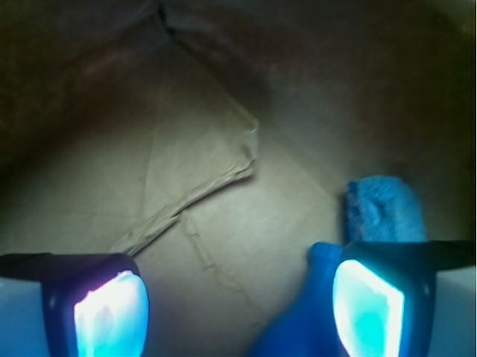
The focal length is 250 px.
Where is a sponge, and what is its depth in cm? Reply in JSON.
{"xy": [382, 210], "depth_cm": 9.1}
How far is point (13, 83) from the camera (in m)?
0.110
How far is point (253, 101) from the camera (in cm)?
12.6
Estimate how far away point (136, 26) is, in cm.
11.8
